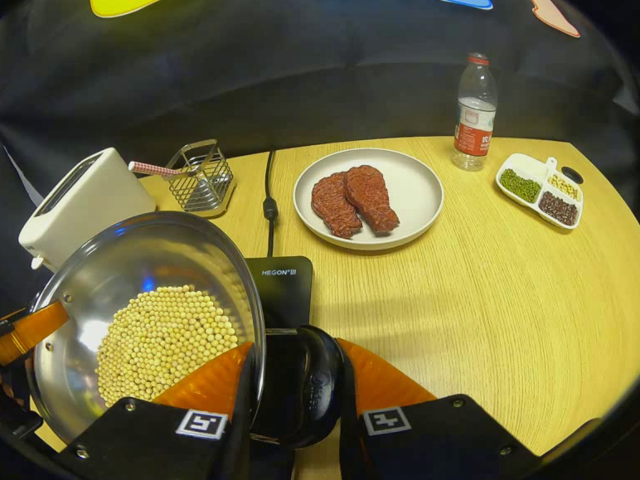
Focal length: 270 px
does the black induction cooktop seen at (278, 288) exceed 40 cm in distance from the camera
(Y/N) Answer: N
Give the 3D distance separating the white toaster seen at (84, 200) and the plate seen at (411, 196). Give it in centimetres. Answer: 44.8 cm
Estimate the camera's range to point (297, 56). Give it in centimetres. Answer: 34.1 cm
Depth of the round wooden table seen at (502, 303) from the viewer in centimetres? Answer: 23.7 cm
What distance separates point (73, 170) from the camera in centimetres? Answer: 27.6 cm
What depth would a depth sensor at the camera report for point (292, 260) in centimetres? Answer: 25.6 cm
